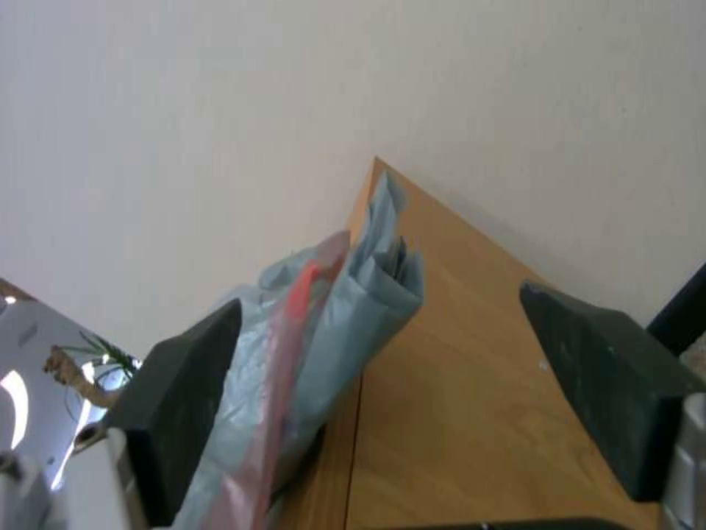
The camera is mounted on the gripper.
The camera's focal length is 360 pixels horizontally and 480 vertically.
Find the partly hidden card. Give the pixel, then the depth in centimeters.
no partly hidden card visible
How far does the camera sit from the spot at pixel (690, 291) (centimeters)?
47.3
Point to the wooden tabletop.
(456, 383)
